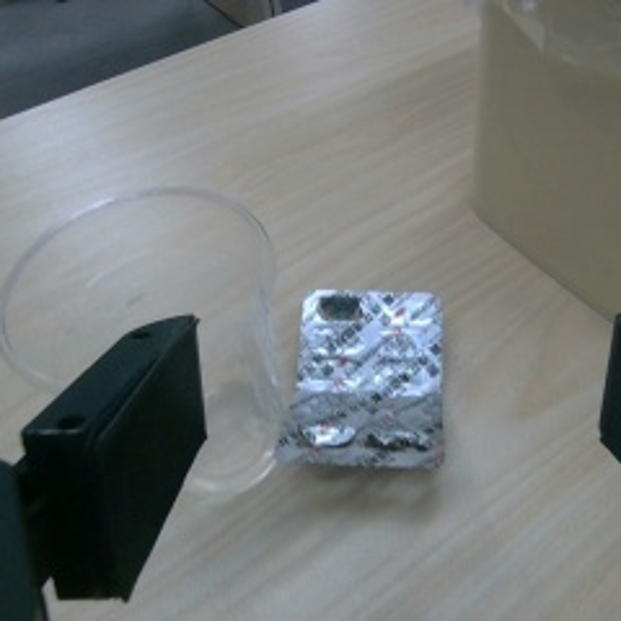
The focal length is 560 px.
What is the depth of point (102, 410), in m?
0.069
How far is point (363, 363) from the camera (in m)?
0.222
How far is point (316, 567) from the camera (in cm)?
18.6
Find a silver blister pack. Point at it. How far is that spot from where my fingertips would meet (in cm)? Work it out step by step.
Where the fingertips would meet: at (413, 343), depth ≈ 11.2 cm
Silver blister pack: at (363, 420), depth ≈ 20.2 cm
Forward = object depth - fingertip depth = 20.2 - 11.2 = 9.0 cm
Right of the fingertips ≈ -0.9 cm
Down from the fingertips ≈ 3.3 cm
Straight-line distance = √(forward² + right² + down²) = √(9.0² + (-0.9)² + 3.3²) = 9.6 cm
